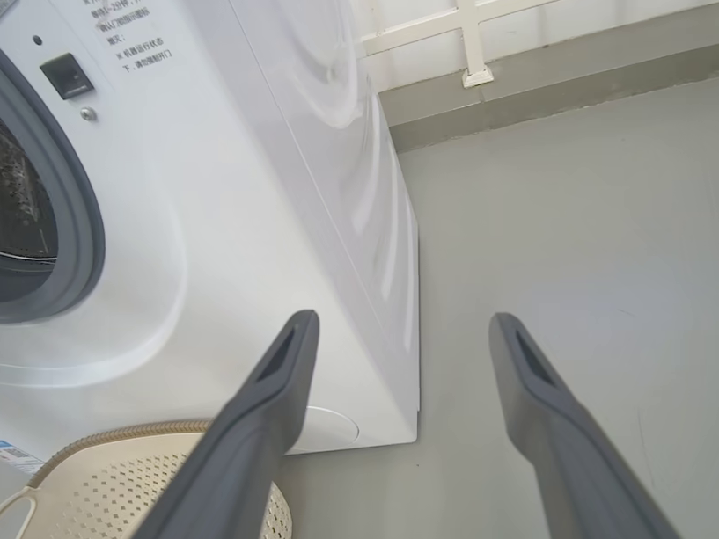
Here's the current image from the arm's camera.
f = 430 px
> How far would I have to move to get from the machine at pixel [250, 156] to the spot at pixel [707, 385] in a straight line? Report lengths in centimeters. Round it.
47
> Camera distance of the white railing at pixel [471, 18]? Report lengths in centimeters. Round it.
83
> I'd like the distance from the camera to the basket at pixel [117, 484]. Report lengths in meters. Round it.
0.52
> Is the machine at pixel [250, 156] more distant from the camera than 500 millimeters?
no
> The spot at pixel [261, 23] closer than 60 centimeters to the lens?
yes
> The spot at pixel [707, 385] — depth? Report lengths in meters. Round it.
0.40
